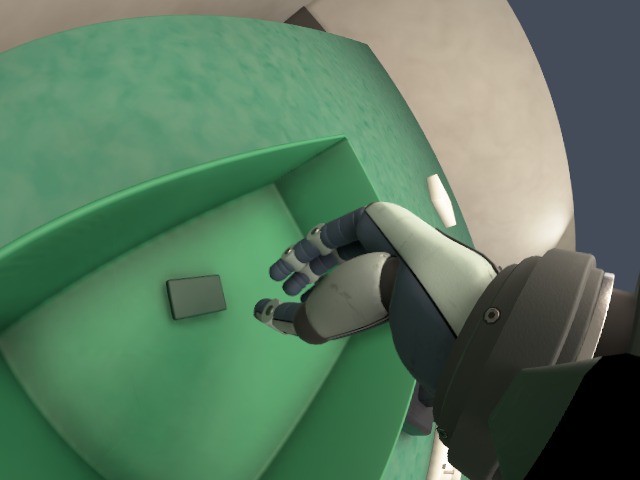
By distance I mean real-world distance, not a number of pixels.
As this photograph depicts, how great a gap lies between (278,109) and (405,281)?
0.410m

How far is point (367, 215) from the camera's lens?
113 millimetres

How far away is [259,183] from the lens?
26.6 centimetres

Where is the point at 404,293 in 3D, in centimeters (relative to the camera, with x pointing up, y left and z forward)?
(-1.5, -2.3, 6.9)

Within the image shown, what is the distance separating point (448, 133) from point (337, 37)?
1.843 m

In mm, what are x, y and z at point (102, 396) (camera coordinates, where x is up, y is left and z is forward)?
(-108, 150, 114)

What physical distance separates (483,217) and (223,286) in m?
3.280

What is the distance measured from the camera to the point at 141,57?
20.9 cm

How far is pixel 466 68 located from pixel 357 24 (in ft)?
3.672

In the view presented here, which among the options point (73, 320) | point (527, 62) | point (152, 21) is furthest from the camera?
point (527, 62)

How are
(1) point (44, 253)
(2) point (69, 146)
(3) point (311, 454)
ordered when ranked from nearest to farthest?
(1) point (44, 253) → (2) point (69, 146) → (3) point (311, 454)

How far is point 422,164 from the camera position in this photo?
1316 millimetres

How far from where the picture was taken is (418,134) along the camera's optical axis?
5.530 feet

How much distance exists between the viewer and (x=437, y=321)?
5.7 cm

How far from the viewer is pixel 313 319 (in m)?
0.093

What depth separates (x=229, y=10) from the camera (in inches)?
50.26

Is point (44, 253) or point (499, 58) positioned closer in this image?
point (44, 253)

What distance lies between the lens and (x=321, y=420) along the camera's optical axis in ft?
0.733

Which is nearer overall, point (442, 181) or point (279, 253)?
point (279, 253)

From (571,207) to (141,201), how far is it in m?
3.815

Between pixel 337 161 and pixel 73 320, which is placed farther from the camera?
pixel 337 161

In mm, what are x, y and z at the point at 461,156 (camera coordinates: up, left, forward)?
(889, -1506, 2428)

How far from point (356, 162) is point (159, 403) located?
0.286m
